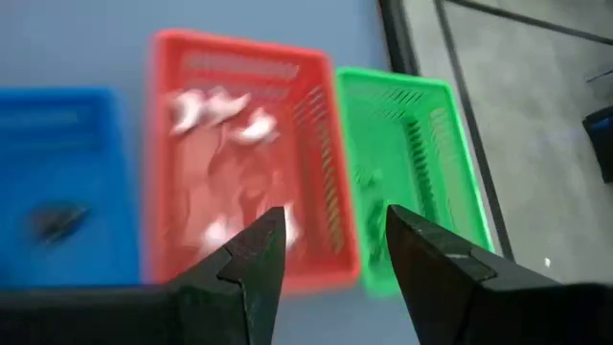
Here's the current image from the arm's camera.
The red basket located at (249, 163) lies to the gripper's left.
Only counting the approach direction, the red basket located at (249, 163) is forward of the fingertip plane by 0.123 m.
